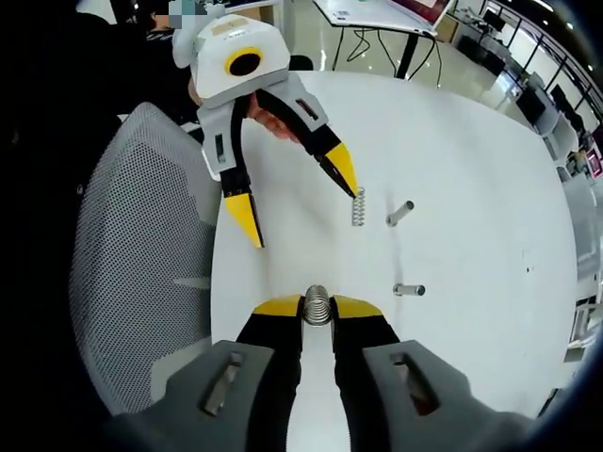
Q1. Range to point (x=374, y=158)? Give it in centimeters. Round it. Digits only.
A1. 30

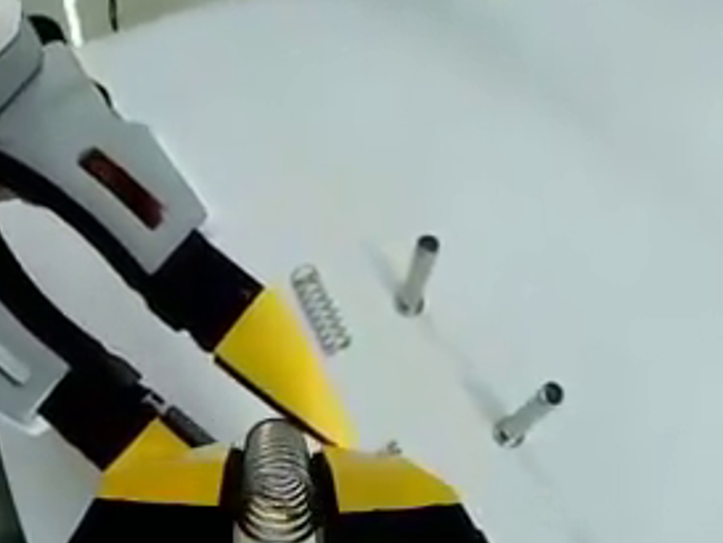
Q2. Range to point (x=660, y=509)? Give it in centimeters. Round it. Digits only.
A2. 27

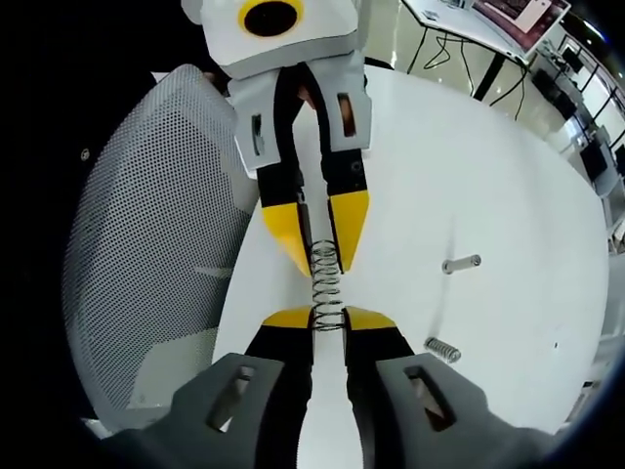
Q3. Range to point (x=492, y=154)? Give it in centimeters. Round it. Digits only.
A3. 27

